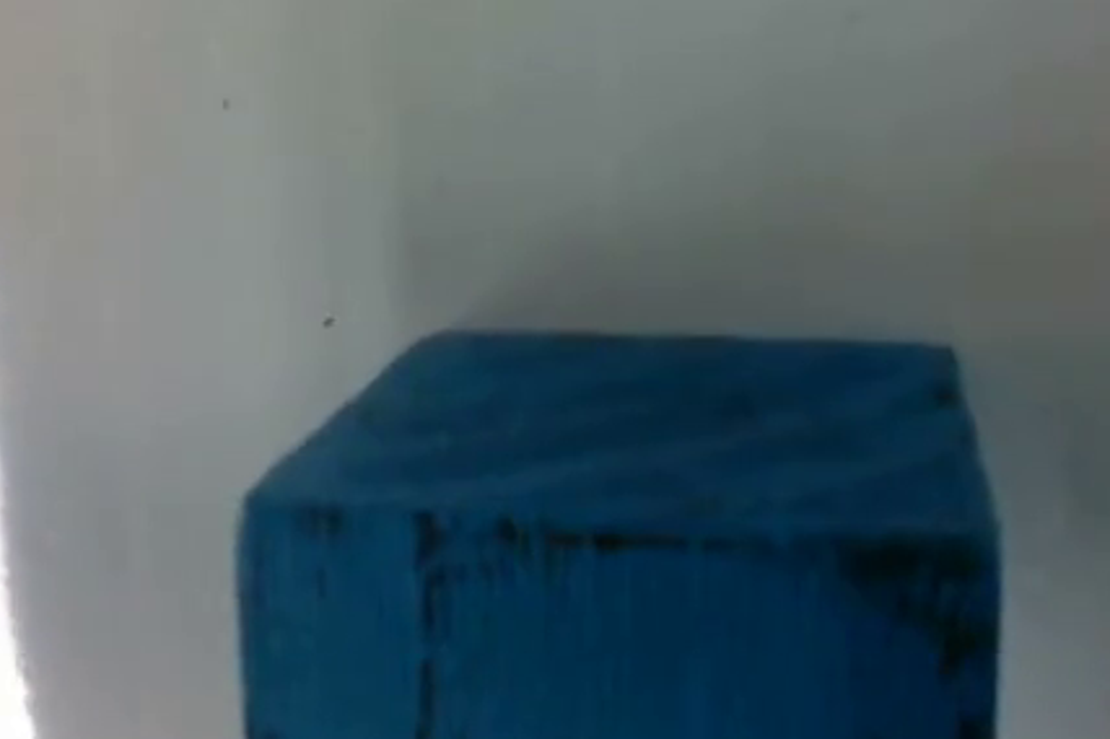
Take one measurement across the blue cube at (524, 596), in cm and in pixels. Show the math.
Real size ≈ 4.8 cm
Endpoints: (242, 596), (997, 596)
Size in the image = 997 - 242 = 755 px
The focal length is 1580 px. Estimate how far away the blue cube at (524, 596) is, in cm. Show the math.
Depth = focal length × real size / size in the image = 1580 × 4.8 / 755 = 10.0 cm
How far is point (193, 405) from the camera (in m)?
0.155
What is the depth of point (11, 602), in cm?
16.3
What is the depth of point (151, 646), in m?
0.161
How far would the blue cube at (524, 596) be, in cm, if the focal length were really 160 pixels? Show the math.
Depth = focal length × real size / size in the image = 160 × 4.8 / 755 = 1.0 cm
